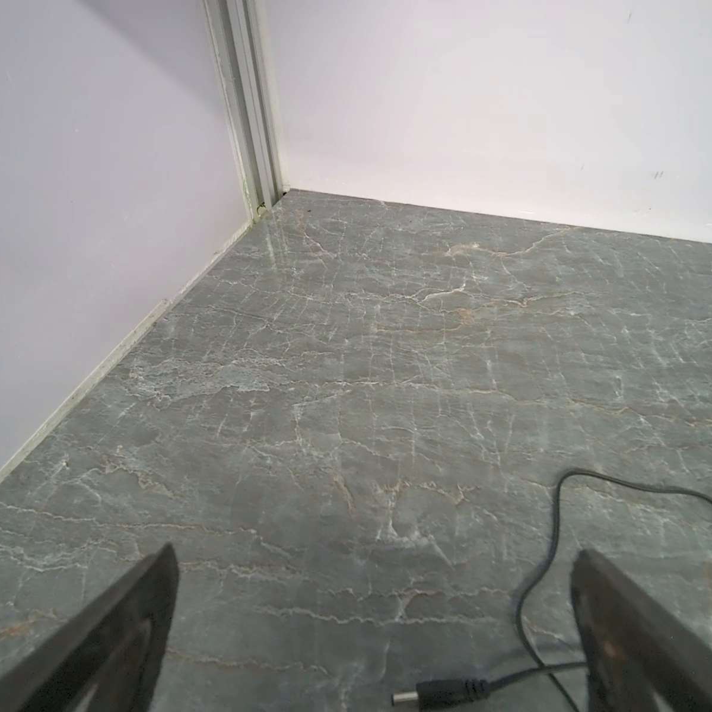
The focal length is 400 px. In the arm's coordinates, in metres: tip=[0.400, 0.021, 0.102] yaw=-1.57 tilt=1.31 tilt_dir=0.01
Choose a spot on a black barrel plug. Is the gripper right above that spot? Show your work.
Black barrel plug: pixel (440, 689)
Spot straight below the gripper: (364, 679)
Gap right in the image ≈ 0.028 m
Gap up in the image ≈ -0.003 m
Image right, in the arm's axes = (cos(yaw), sin(yaw)) = (cos(-1.57), sin(-1.57)) = (0.001, -1.000)
Image up, in the arm's axes = (-sin(yaw), cos(yaw)) = (1.000, 0.001)
Move = gap right * image right + gap up * image up = 0.028 * (0.001, -1.000) + (-0.003) * (1.000, 0.001) = (-0.003, -0.028) m
New position = tip + move = (0.400, 0.021) + (-0.003, -0.028) = (0.397, -0.007) m
Length of the move = sqrt((-0.003)^2 + (-0.028)^2) = 0.028 m
Lined up (within 0.02 m)? 0.028 >= 0.02, so no
